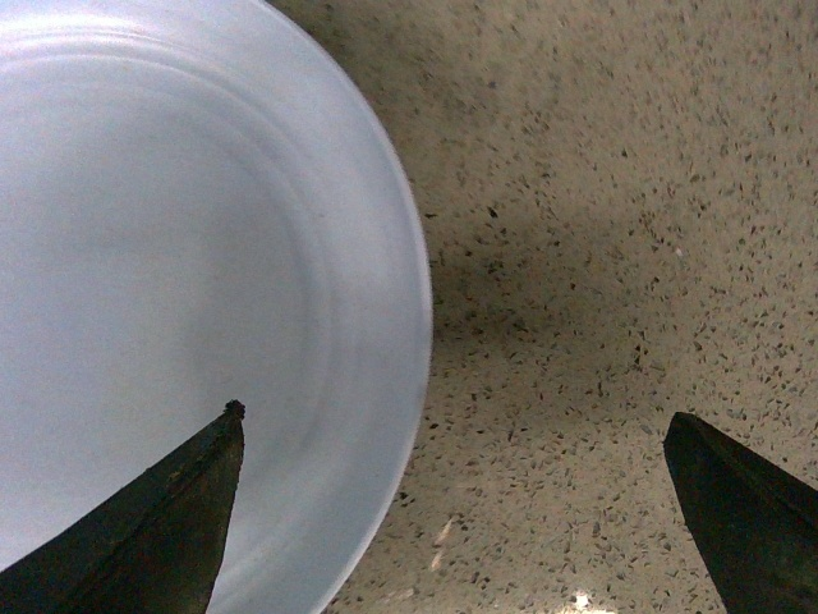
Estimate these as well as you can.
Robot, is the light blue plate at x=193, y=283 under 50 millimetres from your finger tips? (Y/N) N
